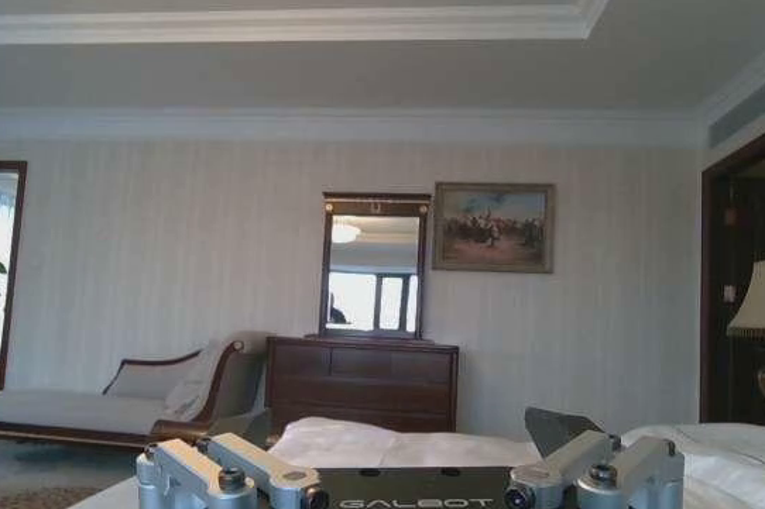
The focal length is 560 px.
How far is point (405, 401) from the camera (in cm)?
326.5
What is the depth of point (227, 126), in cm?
401.0
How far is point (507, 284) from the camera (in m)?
3.714
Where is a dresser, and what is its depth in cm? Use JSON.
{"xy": [397, 384], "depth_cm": 327.8}
